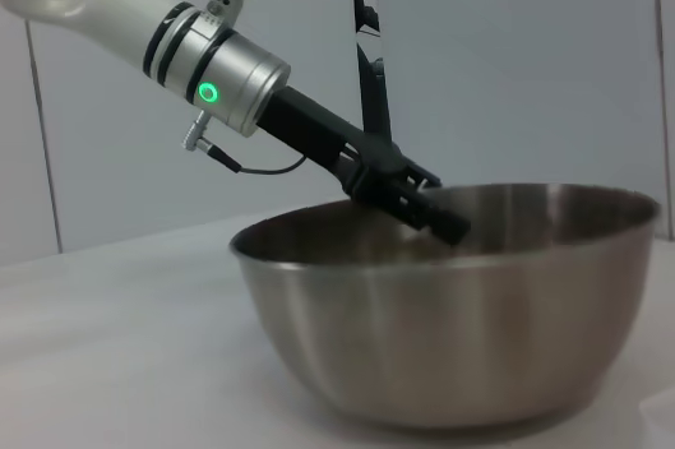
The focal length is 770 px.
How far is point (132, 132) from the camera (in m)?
0.890
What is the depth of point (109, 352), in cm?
58.3
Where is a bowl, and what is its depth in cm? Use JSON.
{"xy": [458, 310], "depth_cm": 35.1}
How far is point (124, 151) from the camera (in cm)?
88.8
